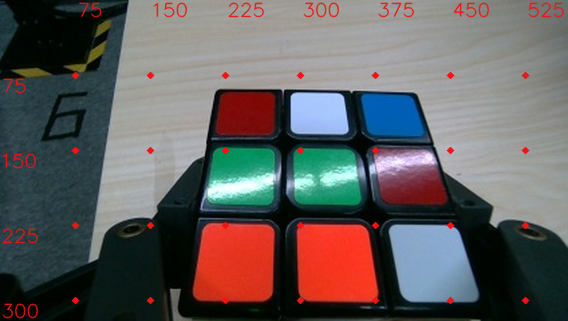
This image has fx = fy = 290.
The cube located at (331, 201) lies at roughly 6 centimeters from the camera.
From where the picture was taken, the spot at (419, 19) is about 23 centimeters away.
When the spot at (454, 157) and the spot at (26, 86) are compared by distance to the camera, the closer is the spot at (454, 157).
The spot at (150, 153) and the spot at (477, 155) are 18 centimeters apart.
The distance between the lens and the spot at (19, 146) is 89 centimeters.
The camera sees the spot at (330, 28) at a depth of 22 centimeters.
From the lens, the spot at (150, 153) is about 15 centimeters away.
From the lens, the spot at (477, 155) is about 16 centimeters away.
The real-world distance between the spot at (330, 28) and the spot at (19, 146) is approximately 108 centimeters.
